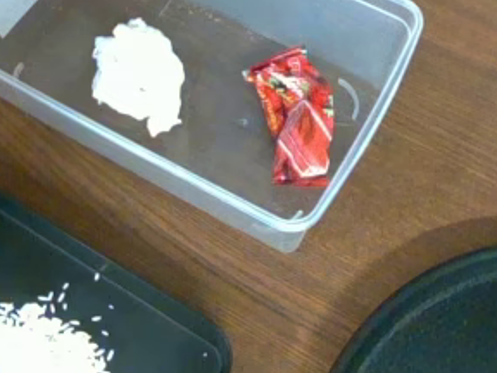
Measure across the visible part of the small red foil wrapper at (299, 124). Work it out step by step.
Physical size ≈ 10.9 cm
Opposite edges: (279, 55), (317, 186)
Size in pixels = √((317 − 279)² + (186 − 55)²) = 136 px
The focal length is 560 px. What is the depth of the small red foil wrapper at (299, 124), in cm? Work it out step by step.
Depth = focal length × physical size / size in pixels = 560 × 10.9 / 136 = 44.9 cm
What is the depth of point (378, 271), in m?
0.40
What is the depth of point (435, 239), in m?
0.41
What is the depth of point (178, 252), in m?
0.41
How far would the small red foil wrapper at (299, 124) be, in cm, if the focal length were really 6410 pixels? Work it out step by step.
Depth = focal length × physical size / size in pixels = 6410 × 10.9 / 136 = 513.7 cm
